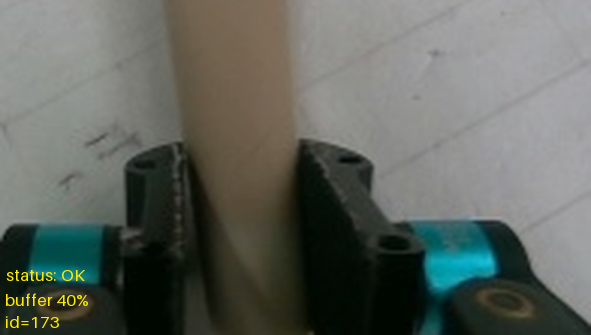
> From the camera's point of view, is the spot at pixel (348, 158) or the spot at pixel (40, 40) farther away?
the spot at pixel (40, 40)
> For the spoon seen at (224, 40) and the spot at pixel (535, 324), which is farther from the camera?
the spoon seen at (224, 40)
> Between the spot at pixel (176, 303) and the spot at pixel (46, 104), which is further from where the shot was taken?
the spot at pixel (46, 104)
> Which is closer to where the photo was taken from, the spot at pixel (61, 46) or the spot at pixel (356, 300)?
the spot at pixel (356, 300)
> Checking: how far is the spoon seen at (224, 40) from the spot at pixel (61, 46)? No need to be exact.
4 centimetres
